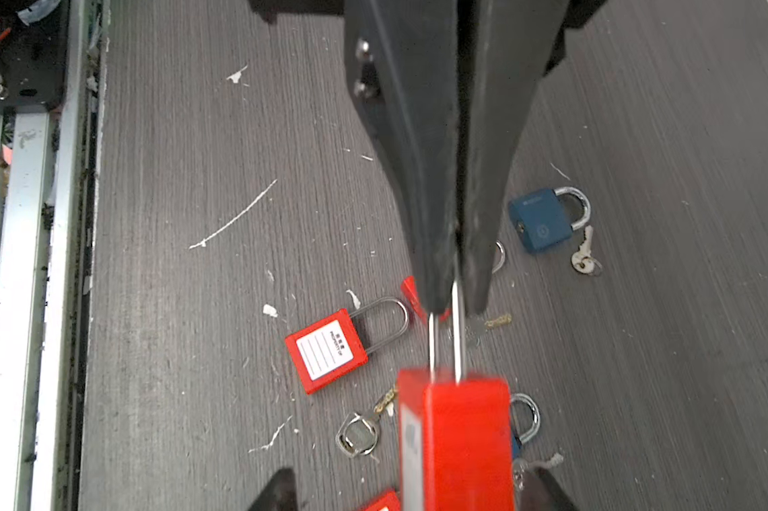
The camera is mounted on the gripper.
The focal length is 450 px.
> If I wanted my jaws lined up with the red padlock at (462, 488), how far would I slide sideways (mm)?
11 millimeters to the right
